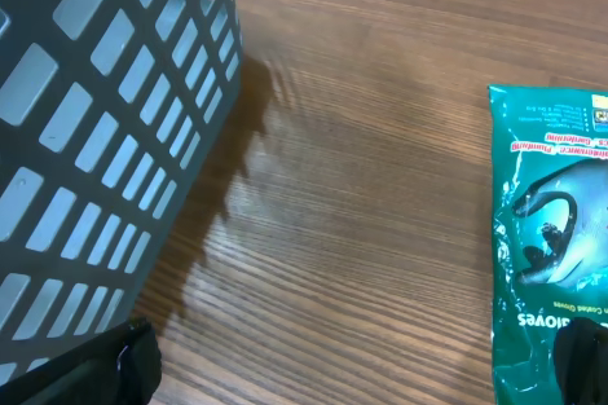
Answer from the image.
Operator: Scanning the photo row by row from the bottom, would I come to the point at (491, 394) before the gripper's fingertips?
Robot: Yes.
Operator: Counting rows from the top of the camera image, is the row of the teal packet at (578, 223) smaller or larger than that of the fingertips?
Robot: The row number is smaller for the teal packet at (578, 223).
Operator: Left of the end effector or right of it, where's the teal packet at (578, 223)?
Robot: Right!
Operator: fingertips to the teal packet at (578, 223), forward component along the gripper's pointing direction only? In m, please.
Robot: Looks like 0.190 m.
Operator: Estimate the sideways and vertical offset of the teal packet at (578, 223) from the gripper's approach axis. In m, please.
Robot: Go 0.156 m to the right and 0.081 m down.
